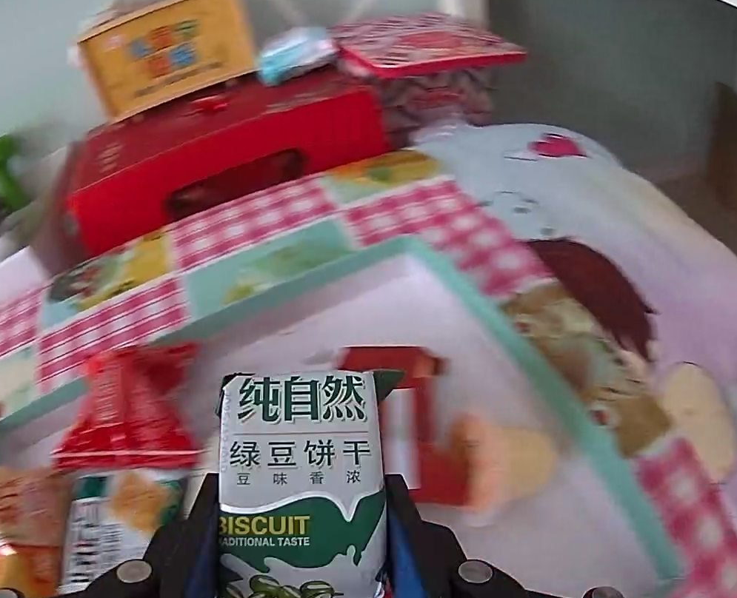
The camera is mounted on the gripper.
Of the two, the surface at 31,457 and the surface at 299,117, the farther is the surface at 299,117.
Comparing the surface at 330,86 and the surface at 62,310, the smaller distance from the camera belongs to the surface at 62,310.
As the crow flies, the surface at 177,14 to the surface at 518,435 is 55.7cm.
